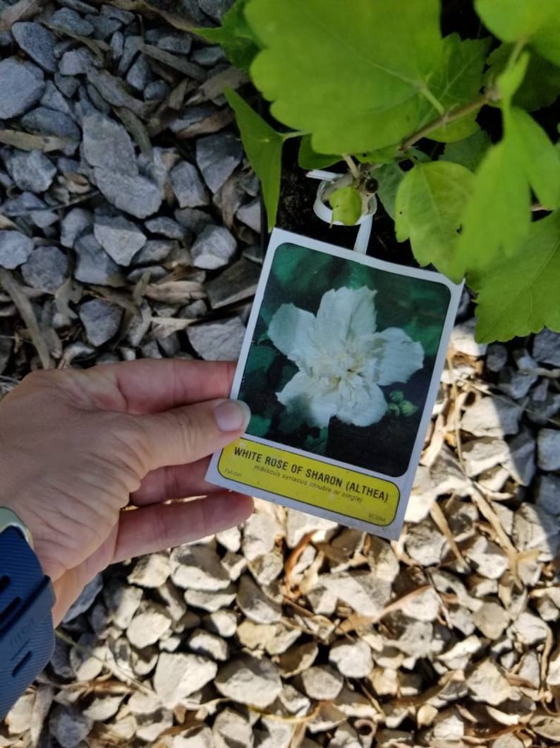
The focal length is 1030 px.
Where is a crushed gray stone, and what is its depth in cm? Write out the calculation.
Position in the image: (129, 192)
Edge pixels: (94, 176), (159, 206)
Apparent size = √((159 - 94)² + (206 - 176)²) = 72 px
Physical size ≈ 3.3 cm
Distance from the camera = focal length × physical size / apparent size = 1030 × 3.3 / 72 = 47.2 cm
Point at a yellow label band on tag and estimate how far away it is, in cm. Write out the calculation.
Position in the image: (310, 482)
Edge pixels: (221, 455), (397, 506)
Apparent size = √((397 - 221)² + (506 - 455)²) = 183 px
Physical size ≈ 7.8 cm
Distance from the camera = focal length × physical size / apparent size = 1030 × 7.8 / 183 = 43.9 cm
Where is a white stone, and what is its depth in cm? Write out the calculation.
Position in the image: (250, 681)
Edge pixels: (216, 676), (281, 686)
Apparent size = √((281 - 216)² + (686 - 676)²) = 66 px
Physical size ≈ 3.2 cm
Distance from the camera = focal length × physical size / apparent size = 1030 × 3.2 / 66 = 49.9 cm
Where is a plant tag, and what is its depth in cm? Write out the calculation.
Position in the image: (338, 381)
Edge pixels: (316, 514), (358, 253)
Apparent size = √((358 - 316)² + (514 - 253)²) = 264 px
Physical size ≈ 11.2 cm
Distance from the camera = focal length × physical size / apparent size = 1030 × 11.2 / 264 = 43.7 cm
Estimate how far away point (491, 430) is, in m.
0.52
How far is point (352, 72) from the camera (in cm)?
32.2
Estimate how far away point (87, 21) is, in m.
0.48
